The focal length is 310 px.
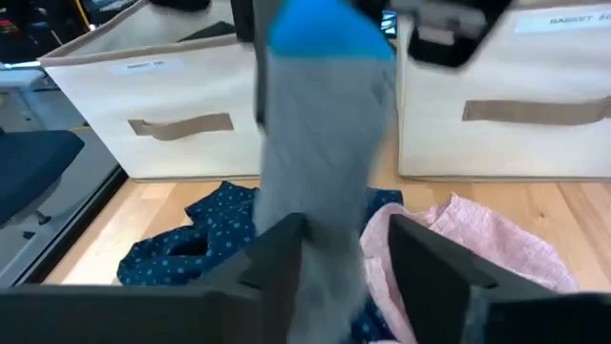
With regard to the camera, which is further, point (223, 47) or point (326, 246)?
point (223, 47)

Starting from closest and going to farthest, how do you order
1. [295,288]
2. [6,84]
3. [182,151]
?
[295,288] → [182,151] → [6,84]

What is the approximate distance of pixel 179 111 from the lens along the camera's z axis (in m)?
0.386

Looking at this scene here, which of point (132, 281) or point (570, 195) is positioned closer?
point (132, 281)

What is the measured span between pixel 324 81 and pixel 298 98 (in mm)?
10

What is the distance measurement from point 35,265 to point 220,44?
1.187 feet

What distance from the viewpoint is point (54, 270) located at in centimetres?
39.4

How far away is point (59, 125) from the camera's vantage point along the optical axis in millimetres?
2740

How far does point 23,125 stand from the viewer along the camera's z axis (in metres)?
1.466

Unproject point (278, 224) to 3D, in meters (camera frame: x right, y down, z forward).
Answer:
(-0.009, 0.015, 0.094)

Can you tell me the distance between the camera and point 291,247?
83mm

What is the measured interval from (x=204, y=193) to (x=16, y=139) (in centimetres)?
148.2

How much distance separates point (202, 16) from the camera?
57.9 cm

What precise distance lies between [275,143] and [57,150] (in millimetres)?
1557

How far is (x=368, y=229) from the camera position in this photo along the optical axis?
0.965 ft

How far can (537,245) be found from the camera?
265 millimetres

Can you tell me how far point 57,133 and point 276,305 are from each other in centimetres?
171.2

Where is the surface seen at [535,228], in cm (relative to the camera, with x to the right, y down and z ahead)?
(24.4, 5.8, 32.9)

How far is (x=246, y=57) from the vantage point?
1.057ft

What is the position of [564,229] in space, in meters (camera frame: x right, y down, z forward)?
(0.271, 0.058, 0.323)

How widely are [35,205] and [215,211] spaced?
4.317ft

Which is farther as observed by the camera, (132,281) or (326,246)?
(132,281)

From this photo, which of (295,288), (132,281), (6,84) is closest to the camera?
(295,288)
